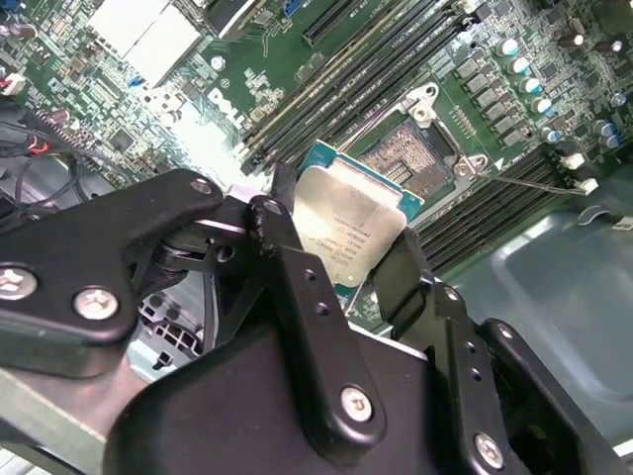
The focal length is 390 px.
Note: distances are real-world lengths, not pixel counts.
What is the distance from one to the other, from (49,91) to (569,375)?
326 mm

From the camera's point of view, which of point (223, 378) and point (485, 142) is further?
point (485, 142)

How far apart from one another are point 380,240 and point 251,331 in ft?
0.262

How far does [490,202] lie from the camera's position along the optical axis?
0.261 m

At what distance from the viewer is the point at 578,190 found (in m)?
0.247

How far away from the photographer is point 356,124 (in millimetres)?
241

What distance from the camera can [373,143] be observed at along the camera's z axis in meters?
0.245

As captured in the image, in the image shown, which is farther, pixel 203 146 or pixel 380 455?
pixel 203 146

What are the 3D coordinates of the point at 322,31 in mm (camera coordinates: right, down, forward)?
(4, -114, 217)

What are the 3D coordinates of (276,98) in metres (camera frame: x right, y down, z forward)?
(-0.023, -0.083, 0.235)

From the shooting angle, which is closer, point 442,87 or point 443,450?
point 443,450

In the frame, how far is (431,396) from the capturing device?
0.268 feet

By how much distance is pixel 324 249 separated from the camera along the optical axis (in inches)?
5.72

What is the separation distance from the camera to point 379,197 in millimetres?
138

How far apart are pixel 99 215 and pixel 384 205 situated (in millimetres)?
92

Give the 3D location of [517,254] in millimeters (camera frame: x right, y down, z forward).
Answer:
(141, 13, 271)

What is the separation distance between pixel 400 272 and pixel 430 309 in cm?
2.6

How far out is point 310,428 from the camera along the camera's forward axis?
0.197 feet

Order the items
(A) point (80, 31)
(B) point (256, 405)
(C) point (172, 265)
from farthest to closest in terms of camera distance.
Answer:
(A) point (80, 31)
(C) point (172, 265)
(B) point (256, 405)

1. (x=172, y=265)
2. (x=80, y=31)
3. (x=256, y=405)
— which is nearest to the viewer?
(x=256, y=405)

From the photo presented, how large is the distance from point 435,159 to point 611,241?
4.41 inches

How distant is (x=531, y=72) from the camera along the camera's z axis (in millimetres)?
228

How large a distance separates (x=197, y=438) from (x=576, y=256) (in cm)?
25.4
